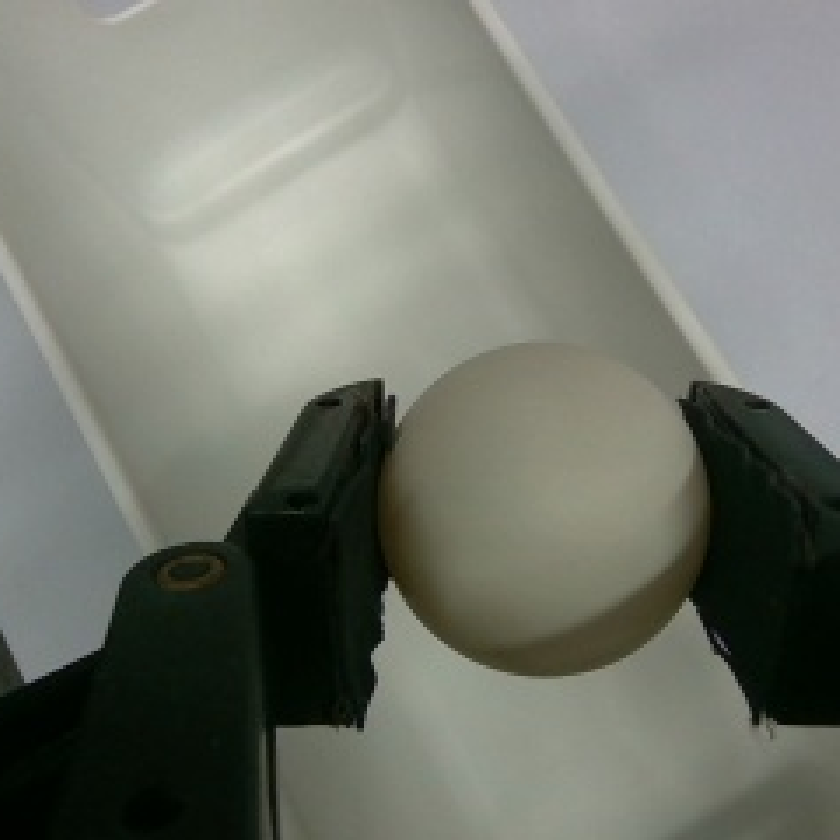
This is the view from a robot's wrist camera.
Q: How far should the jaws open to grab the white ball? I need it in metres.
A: 0.040 m
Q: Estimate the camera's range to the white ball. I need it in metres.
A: 0.086 m
